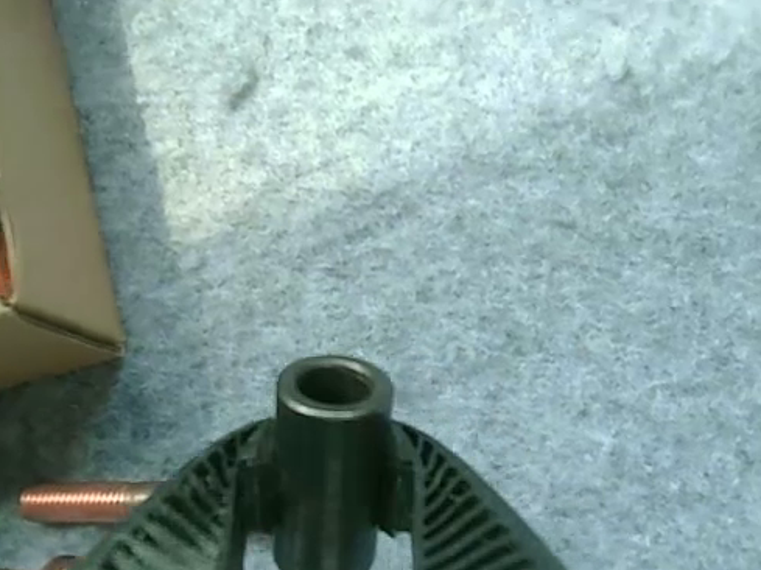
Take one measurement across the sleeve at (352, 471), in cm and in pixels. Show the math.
Physical span ≈ 1.9 cm
Edges: (279, 470), (392, 473)
Apparent span = √((392 − 279)² + (473 − 470)²) = 113 px
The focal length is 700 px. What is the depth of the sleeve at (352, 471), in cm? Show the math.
Depth = focal length × physical span / apparent span = 700 × 1.9 / 113 = 11.8 cm
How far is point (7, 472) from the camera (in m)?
0.18
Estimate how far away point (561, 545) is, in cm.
16.2
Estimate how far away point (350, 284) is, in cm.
17.9
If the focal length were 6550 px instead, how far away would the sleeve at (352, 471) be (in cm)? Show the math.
Depth = focal length × physical span / apparent span = 6550 × 1.9 / 113 = 110.1 cm
